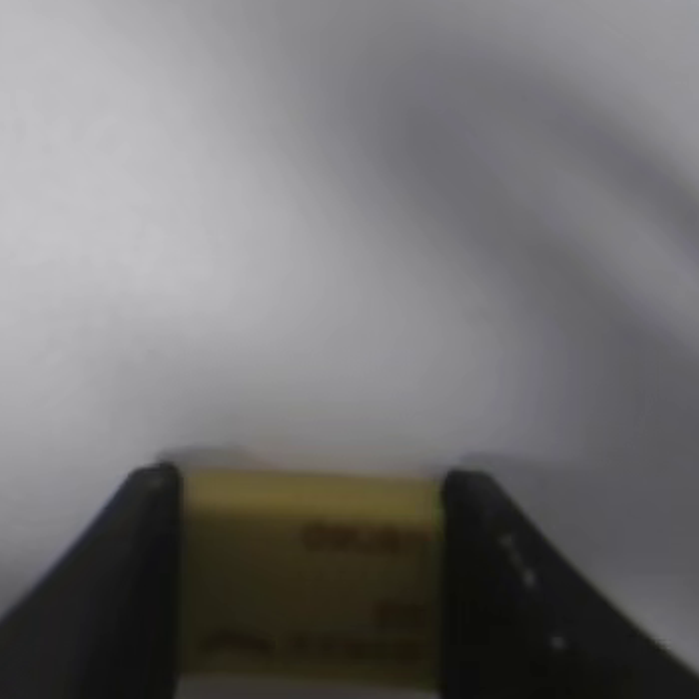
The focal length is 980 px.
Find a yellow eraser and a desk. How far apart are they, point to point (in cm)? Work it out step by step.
Yellow eraser: at (312, 574), depth ≈ 11.2 cm
Desk: at (48, 140), depth ≈ 11.2 cm
Offset in the image plane ≈ 5.8 cm
Depth offset = 11.2 − 11.2 = 0.0 cm
Distance = √(offset in the image plane² + depth offset²) = √(5.8² + 0.0²) = 5.8 cm
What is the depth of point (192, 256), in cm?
11.3
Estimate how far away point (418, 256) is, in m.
0.113
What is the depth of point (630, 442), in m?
0.115
